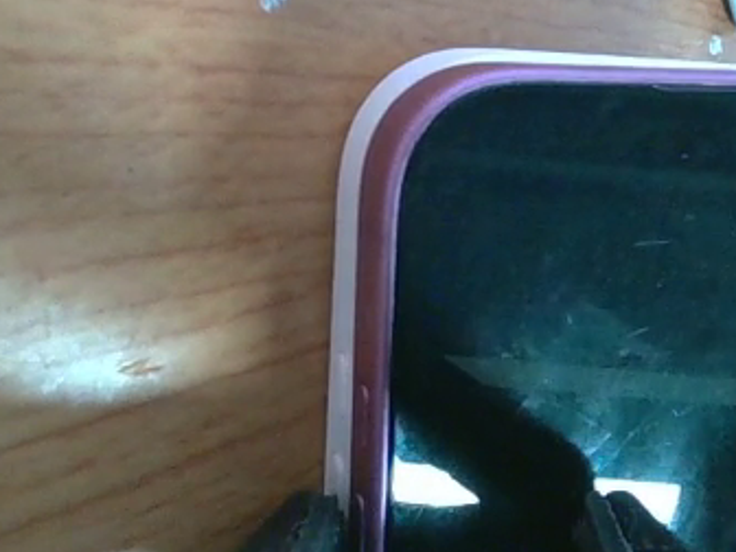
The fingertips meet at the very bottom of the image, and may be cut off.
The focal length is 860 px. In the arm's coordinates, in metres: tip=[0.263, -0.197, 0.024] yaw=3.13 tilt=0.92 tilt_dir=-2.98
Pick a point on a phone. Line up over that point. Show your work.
Phone: pixel (634, 316)
Spot straight below the gripper: (463, 544)
Gap right in the picture ≈ 0.015 m
Gap up in the picture ≈ 0.025 m
Picture right, in the arm's axes = (cos(yaw), sin(yaw)) = (cos(3.13), sin(3.13)) = (-1.000, 0.012)
Picture up, in the arm's axes = (-sin(yaw), cos(yaw)) = (-0.012, -1.000)
Move = gap right × picture right + gap up × picture up = 0.015 × (-1.000, 0.012) + 0.025 × (-0.012, -1.000) = (-0.015, -0.025) m
New position = tip + move = (0.263, -0.197) + (-0.015, -0.025) = (0.248, -0.222) m
Length of the move = √((-0.015)² + (-0.025)²) = 0.029 m
Already lined up (within 0.02 m)? 0.029 ≥ 0.02, so no
